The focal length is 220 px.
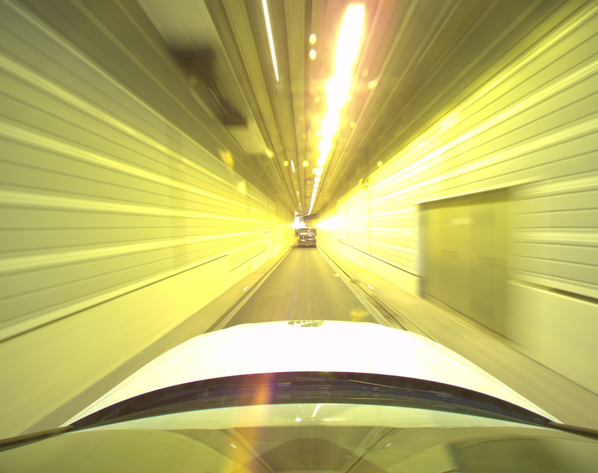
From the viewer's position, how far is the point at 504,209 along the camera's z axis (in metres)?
3.01

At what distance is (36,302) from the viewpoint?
187cm

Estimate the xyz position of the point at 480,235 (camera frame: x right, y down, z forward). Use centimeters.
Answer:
(274, 1, 346)

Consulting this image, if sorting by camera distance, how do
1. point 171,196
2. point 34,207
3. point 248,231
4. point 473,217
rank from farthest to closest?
point 248,231
point 171,196
point 473,217
point 34,207

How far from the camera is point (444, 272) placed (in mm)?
4431

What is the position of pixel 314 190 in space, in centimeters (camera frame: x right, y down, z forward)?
(84, -321, 1618)

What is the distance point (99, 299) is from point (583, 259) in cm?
486

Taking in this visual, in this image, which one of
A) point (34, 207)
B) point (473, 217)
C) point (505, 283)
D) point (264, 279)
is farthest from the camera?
point (264, 279)

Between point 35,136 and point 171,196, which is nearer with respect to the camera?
point 35,136

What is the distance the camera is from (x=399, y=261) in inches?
246

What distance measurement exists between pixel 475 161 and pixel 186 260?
514cm

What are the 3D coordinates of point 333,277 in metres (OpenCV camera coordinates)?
(1.11, 1.53, 8.13)

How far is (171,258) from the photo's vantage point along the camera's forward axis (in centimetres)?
379

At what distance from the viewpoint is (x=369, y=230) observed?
8.94 metres

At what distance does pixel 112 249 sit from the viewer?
2.62 metres

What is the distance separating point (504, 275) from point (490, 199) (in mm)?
1086

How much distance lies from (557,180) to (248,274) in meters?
8.24

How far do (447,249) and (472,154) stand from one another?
174 cm

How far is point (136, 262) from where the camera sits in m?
2.99

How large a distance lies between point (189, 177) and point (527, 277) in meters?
5.48

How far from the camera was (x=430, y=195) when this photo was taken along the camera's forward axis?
4616 millimetres

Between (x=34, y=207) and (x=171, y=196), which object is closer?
(x=34, y=207)

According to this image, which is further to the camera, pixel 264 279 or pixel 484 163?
pixel 264 279
